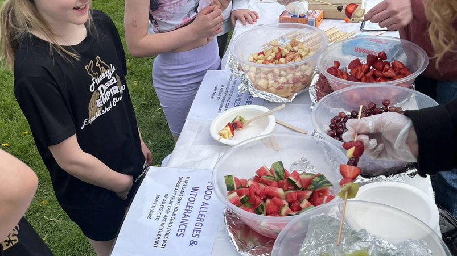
[request] Tell me how far into the scene the fruit kebab skewer at [350, 173] sits, measured from the camera. Measure in meters.
[reply] 1.1 meters
[request] Tell me how far into the scene the clear plastic bowl at [266, 157] sits, measured from the camera. Measure in meters.
[reply] 1.4 meters
[request] Tell me how far into the scene the spot at pixel [159, 176] sits, measured from the camera. Measure in meters.
[reply] 1.4 meters
[request] Tell me how far into the scene the spot at pixel [432, 117] sits, measured from the camera. Measure in meters.
[reply] 1.2 meters
[request] Tell me how far into the scene the spot at pixel [17, 172] sits, measured from the camera. Measure in meters.
[reply] 0.9 meters
[request] Tell me how far into the scene the spot at pixel [112, 204] sits, measured from the camera. Measure in meters.
[reply] 1.6 meters
